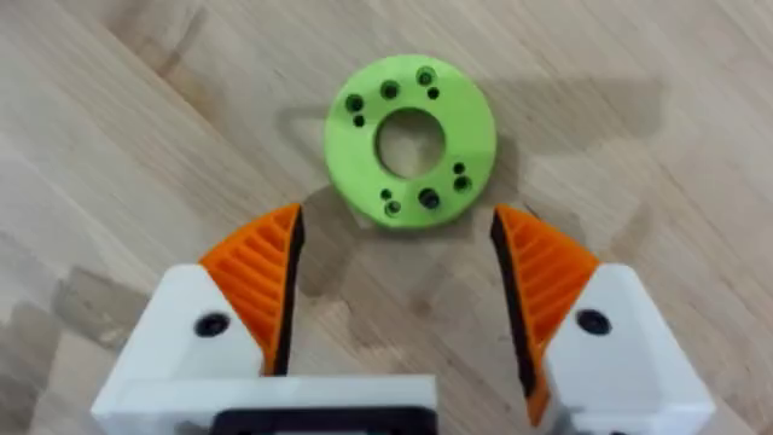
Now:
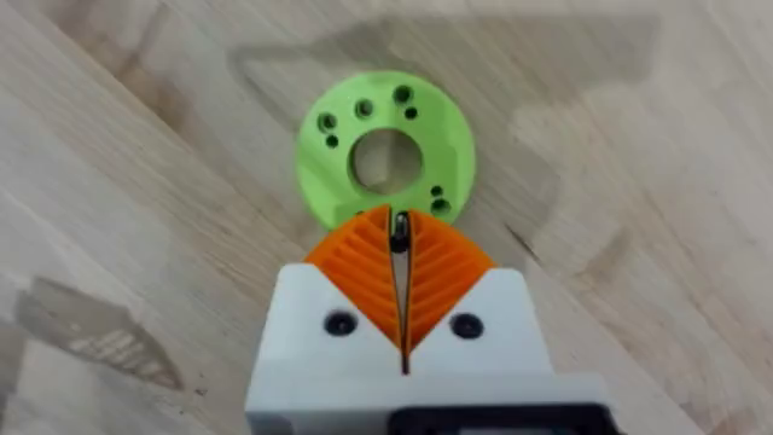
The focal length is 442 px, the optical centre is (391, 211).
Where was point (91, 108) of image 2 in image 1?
[135, 103]
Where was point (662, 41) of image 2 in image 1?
[664, 20]
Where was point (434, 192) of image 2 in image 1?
[456, 170]
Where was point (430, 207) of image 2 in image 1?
[452, 185]
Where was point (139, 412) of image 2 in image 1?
hidden
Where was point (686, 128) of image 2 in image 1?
[697, 102]
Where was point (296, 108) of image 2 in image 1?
[324, 95]
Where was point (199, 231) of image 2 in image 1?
[229, 218]
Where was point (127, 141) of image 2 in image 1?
[165, 133]
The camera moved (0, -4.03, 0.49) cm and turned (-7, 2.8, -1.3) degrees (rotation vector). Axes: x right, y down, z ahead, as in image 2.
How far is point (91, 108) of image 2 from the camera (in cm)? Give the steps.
Match in image 1: (135, 103)
Lens distortion: small
Corrected for the turn = (135, 103) rotated by (7, -2.8, 1.3) degrees = (97, 33)
Parallax in y = 33 - 108 = -75 px
Pixels from centre = 33 - 211 = -178 px
Depth = (focal length × move down - pixels from centre × move ahead) / parallax = (442 × (-4.03) - (-178) × 0.49) / (-75) = (-1781.26 - (-87.22)) / (-75) = -1694.04 / (-75) = 22.6 cm
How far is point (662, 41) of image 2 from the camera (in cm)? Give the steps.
Match in image 1: (664, 20)
Lens distortion: small
Corrected for the turn = (664, 20) rotated by (7, -2.8, 1.3) degrees = (656, -35)
Parallax in y = -35 - 41 = -76 px
Pixels from centre = -35 - 211 = -246 px
Depth = (focal length × move down - pixels from centre × move ahead) / parallax = (442 × (-4.03) - (-246) × 0.49) / (-76) = (-1781.26 - (-120.54)) / (-76) = -1660.72 / (-76) = 21.9 cm
